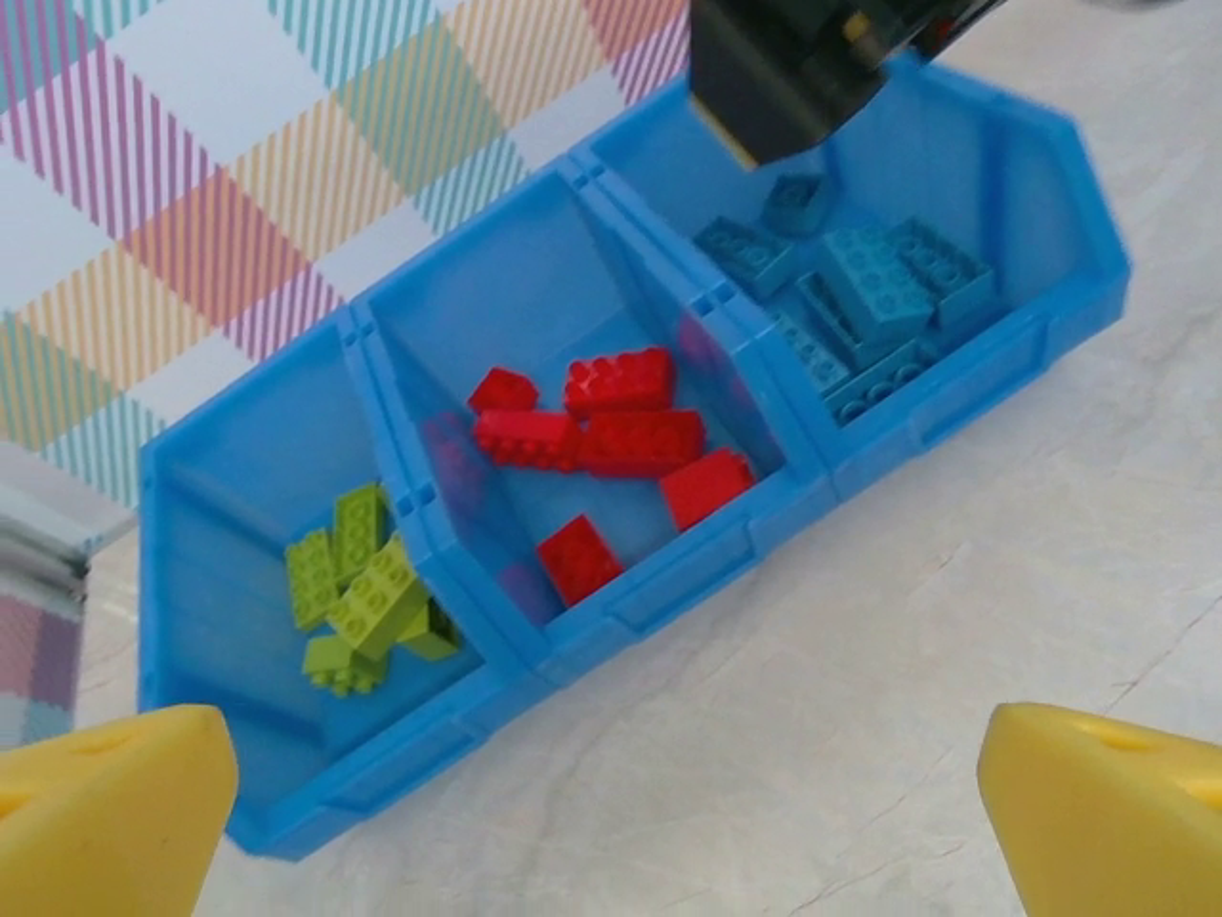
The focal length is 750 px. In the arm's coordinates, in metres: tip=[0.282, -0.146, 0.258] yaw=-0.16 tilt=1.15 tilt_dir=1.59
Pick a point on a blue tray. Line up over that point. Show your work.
Blue tray: at (382, 736)
Where the gripper would land: below the picture
Offset right in the picture ≈ -0.181 m
Offset up in the picture ≈ 0.078 m
Picture right, in the arm's axes = (cos(yaw), sin(yaw)) = (cos(-0.16), sin(-0.16)) = (0.987, -0.159)
Picture up, in the arm's axes = (-sin(yaw), cos(yaw)) = (0.159, 0.987)
Move = offset right · picture right + offset up · picture up = -0.181 · (0.987, -0.159) + 0.078 · (0.159, 0.987) = (-0.166, 0.106) m
New position = tip + move = (0.282, -0.146) + (-0.166, 0.106) = (0.116, -0.040) m
Length of the move = √((-0.166)² + 0.106²) = 0.197 m
Lined up before the move (within 0.02 m)? 0.197 ≥ 0.02, so no
